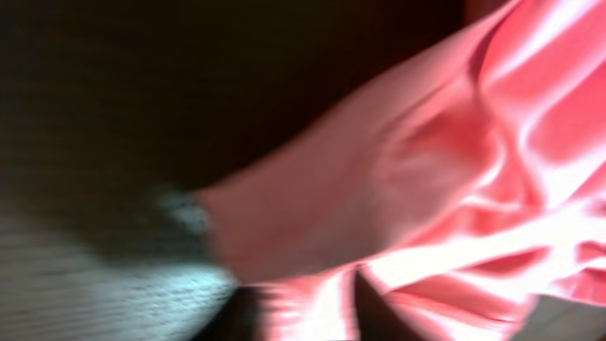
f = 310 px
measured depth of the point at [163, 137] - 72 millimetres
range to the point at [159, 18] - 62 millimetres
the point at [196, 87] z distance from camera - 70 millimetres
sensor-to-point at [194, 254] distance - 89 millimetres
the point at [479, 131] vs the point at [314, 99] farther - the point at [479, 131]
the point at [314, 99] to the point at [479, 131] dist - 65 millimetres
